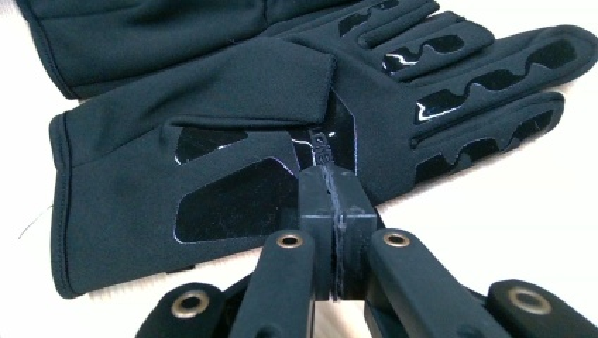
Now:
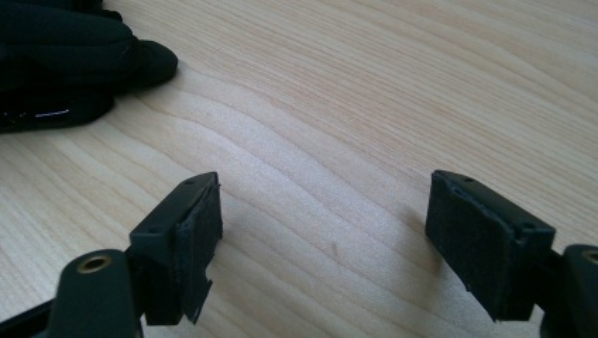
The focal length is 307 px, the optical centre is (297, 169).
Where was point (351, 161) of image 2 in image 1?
out of view
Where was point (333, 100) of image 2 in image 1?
out of view
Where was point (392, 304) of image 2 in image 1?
out of view
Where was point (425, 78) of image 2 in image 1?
out of view
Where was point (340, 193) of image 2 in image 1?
out of view
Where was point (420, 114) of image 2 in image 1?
out of view
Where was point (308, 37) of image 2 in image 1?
out of view
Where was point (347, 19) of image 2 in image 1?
out of view
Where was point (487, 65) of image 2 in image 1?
out of view
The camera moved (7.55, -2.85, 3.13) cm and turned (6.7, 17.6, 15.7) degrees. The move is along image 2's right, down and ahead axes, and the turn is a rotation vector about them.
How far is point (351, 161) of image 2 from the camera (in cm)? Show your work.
In image 1: out of view, so can't triangulate
Depth ~ 11.9 cm
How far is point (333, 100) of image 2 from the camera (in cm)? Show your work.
In image 1: out of view, so can't triangulate
Depth ~ 13.4 cm
